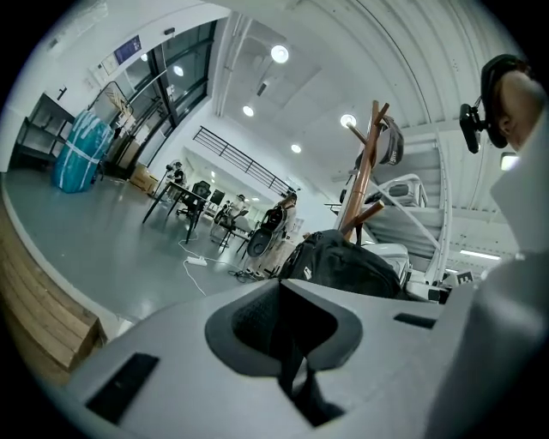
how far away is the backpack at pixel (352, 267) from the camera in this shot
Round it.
Roughly 9 inches from the viewpoint.
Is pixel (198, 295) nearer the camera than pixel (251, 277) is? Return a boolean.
true
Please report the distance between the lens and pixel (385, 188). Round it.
I'd estimate 24 inches.
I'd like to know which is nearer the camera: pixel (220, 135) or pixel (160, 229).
That would be pixel (160, 229).
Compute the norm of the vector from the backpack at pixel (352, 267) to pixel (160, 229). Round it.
About 93 inches.
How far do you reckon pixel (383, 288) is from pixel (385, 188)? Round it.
Somewhere around 27 inches.
